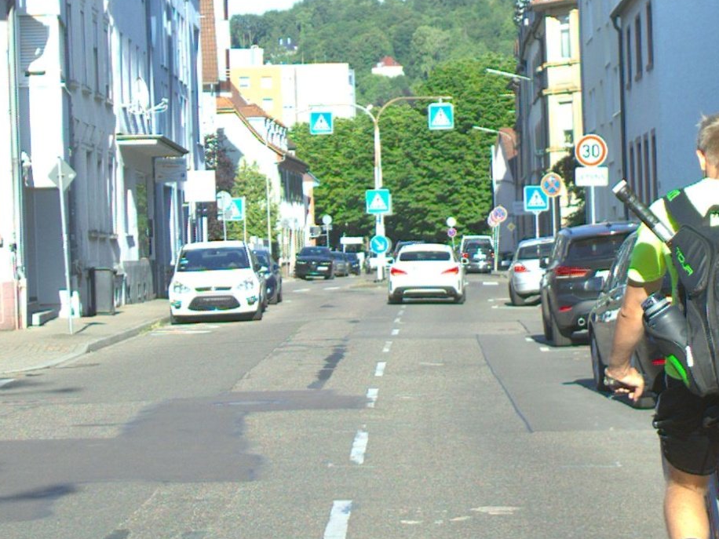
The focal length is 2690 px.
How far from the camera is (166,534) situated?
45.9ft

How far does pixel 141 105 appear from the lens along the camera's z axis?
6592 cm

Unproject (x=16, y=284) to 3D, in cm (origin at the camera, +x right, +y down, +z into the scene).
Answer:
(-598, 27, 4672)

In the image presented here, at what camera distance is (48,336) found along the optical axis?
43.0 metres

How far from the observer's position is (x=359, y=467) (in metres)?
18.2

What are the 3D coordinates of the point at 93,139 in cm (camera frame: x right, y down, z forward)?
(-521, -253, 5242)

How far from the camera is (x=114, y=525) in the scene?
14.5m

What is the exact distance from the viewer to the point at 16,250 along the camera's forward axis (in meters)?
47.0

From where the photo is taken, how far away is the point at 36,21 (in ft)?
159

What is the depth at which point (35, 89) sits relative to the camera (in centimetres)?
4838

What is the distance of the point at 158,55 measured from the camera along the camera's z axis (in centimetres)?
7051
